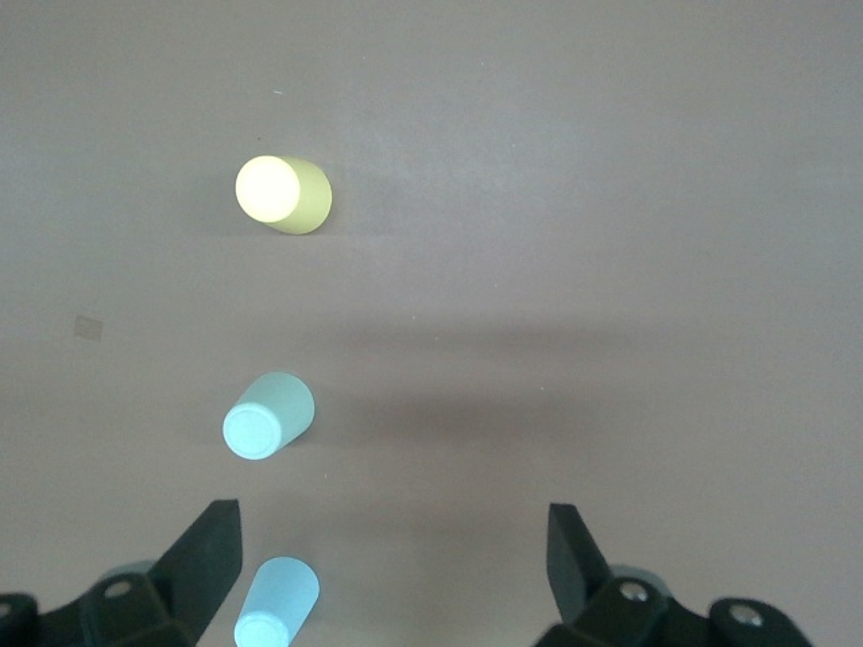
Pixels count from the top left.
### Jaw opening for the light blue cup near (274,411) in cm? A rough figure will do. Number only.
7

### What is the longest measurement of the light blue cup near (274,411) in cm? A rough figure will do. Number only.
10

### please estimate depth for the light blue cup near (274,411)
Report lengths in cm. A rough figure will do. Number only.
49

